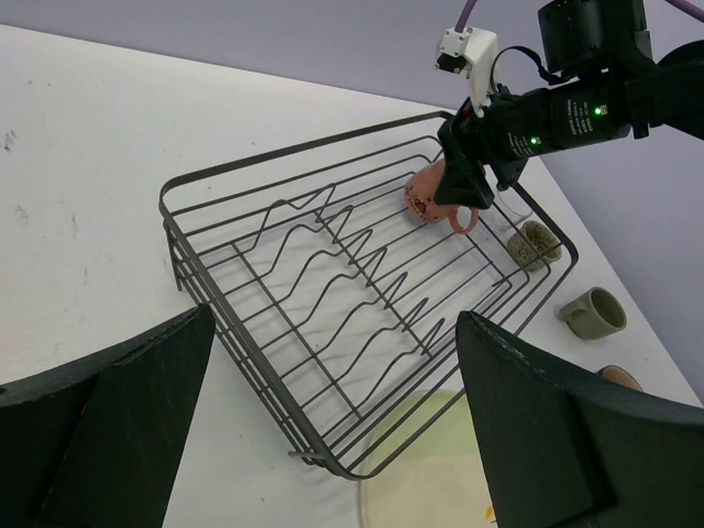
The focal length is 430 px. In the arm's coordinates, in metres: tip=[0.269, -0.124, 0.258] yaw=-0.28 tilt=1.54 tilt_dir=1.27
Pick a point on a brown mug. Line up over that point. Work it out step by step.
Brown mug: at (421, 187)
Where the gripper would land: (207, 465)
Error right in the picture ≈ 0.180 m
Error up in the picture ≈ 0.323 m
Picture right, in the arm's axes = (cos(yaw), sin(yaw)) = (cos(-0.28), sin(-0.28)) = (0.961, -0.276)
Picture up, in the arm's axes = (-sin(yaw), cos(yaw)) = (0.276, 0.961)
Move = error right × picture right + error up × picture up = 0.180 × (0.961, -0.276) + 0.323 × (0.276, 0.961) = (0.262, 0.261) m
Target = tip + move = (0.269, -0.124) + (0.262, 0.261) = (0.531, 0.137) m
Length of the move = √(0.262² + 0.261²) = 0.370 m
Lined up before moving (within 0.02 m)? 0.370 ≥ 0.02, so no
